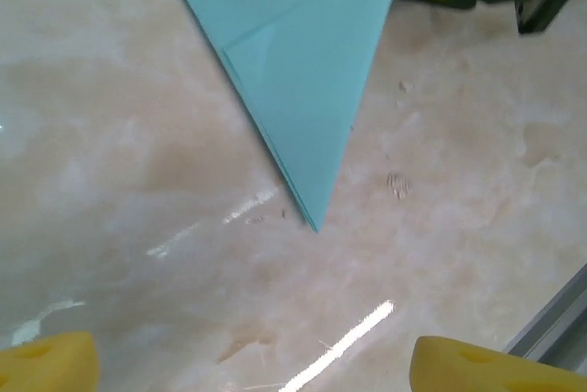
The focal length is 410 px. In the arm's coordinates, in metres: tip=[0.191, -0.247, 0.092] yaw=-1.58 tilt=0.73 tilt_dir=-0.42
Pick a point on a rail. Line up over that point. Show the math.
Rail: at (560, 316)
Where the gripper would land: (187, 325)
Offset right in the image ≈ 0.211 m
Offset up in the image ≈ 0.000 m
Image right, in the arm's axes = (cos(yaw), sin(yaw)) = (cos(-1.58), sin(-1.58)) = (-0.009, -1.000)
Image up, in the arm's axes = (-sin(yaw), cos(yaw)) = (1.000, -0.009)
Move = offset right * image right + offset up * image up = 0.211 * (-0.009, -1.000) + 0.000 * (1.000, -0.009) = (-0.002, -0.211) m
Target = tip + move = (0.191, -0.247) + (-0.002, -0.211) = (0.189, -0.458) m
Length of the move = sqrt((-0.002)^2 + (-0.211)^2) = 0.211 m
Lined up already (within 0.02 m)? 0.211 >= 0.02, so no
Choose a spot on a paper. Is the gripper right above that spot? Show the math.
Paper: at (305, 65)
Where the gripper would land: (187, 325)
Offset right in the image ≈ 0.054 m
Offset up in the image ≈ 0.127 m
Image right, in the arm's axes = (cos(yaw), sin(yaw)) = (cos(-1.58), sin(-1.58)) = (-0.009, -1.000)
Image up, in the arm's axes = (-sin(yaw), cos(yaw)) = (1.000, -0.009)
Move = offset right * image right + offset up * image up = 0.054 * (-0.009, -1.000) + 0.127 * (1.000, -0.009) = (0.127, -0.055) m
Target = tip + move = (0.191, -0.247) + (0.127, -0.055) = (0.318, -0.302) m
Length of the move = sqrt(0.127^2 + (-0.055)^2) = 0.138 m
Lined up (within 0.02 m)? 0.138 >= 0.02, so no
